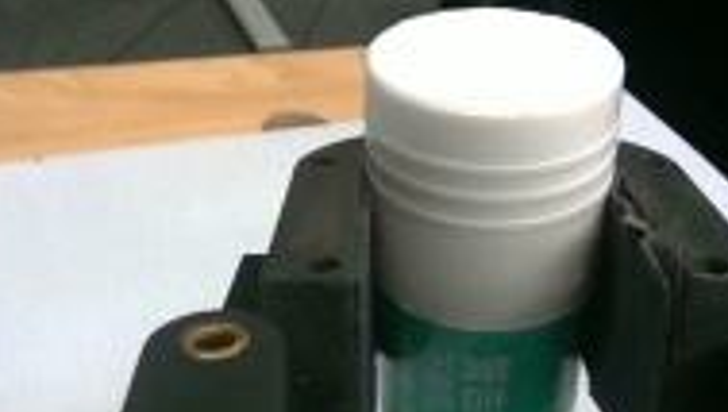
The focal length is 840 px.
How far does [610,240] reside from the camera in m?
0.084

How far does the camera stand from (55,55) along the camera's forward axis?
59.22 inches

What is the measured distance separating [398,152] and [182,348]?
28 millimetres

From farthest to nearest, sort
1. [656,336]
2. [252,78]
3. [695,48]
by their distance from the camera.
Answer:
[695,48], [252,78], [656,336]

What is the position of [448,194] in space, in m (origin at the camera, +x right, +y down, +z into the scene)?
(0.008, -0.001, 0.080)

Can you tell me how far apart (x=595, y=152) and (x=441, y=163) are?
0.015 metres

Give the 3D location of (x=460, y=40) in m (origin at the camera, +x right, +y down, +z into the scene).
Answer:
(0.010, -0.018, 0.089)

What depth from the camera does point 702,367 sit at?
7.2 cm

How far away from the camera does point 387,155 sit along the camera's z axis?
0.084 meters

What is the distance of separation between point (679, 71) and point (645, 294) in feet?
4.307

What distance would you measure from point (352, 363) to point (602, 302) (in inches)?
1.13

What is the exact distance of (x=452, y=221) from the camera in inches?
3.17

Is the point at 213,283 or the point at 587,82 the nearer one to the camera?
the point at 587,82

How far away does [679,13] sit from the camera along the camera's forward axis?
4.174 ft

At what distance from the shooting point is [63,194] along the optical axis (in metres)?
0.379

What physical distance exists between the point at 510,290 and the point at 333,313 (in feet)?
0.063

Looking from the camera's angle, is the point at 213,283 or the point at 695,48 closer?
the point at 213,283

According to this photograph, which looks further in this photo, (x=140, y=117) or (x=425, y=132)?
(x=140, y=117)

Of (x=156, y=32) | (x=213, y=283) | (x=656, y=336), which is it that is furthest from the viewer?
(x=156, y=32)

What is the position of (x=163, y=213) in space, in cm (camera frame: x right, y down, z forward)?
(-9.1, 0.3, 38.7)

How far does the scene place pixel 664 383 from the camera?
0.239 feet

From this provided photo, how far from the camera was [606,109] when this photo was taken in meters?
0.080

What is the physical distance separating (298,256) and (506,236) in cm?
2.0
